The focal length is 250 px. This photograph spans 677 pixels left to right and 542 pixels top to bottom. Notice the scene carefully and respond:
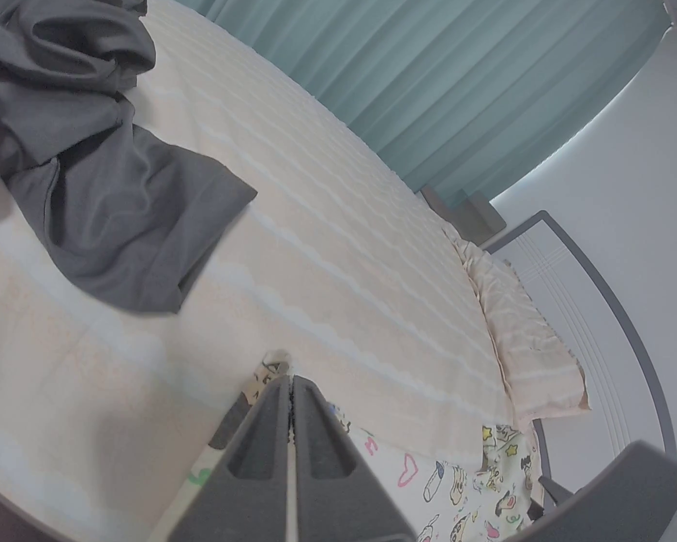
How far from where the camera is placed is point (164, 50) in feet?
0.80

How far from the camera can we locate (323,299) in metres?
0.22

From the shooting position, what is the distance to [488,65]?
88.5 cm

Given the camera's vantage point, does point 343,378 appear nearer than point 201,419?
No

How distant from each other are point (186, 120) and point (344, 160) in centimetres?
38.4

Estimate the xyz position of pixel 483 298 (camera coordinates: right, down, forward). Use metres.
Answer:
(0.448, 0.088, 0.741)

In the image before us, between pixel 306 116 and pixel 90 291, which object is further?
pixel 306 116

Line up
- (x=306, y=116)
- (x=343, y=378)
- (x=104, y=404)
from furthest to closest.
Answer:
(x=306, y=116), (x=343, y=378), (x=104, y=404)

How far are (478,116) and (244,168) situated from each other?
1.35 meters

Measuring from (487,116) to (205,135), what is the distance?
1.40m

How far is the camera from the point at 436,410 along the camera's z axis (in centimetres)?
26.8

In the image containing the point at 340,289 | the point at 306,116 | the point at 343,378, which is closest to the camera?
the point at 343,378

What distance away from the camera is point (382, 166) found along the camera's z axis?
2.824 feet

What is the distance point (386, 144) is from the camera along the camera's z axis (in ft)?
3.89

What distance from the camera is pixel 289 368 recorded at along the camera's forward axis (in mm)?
158

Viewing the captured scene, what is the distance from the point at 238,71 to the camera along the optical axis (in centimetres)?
41.6

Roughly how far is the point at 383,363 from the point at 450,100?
1294 mm

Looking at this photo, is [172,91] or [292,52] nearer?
[172,91]

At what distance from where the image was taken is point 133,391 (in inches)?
3.32

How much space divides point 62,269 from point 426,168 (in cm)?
146.9

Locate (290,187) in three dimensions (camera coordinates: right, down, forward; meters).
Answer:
(-0.056, -0.100, 0.286)

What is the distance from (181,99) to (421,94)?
1.17 metres

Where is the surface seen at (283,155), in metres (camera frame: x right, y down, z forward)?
(-0.074, -0.162, 0.323)
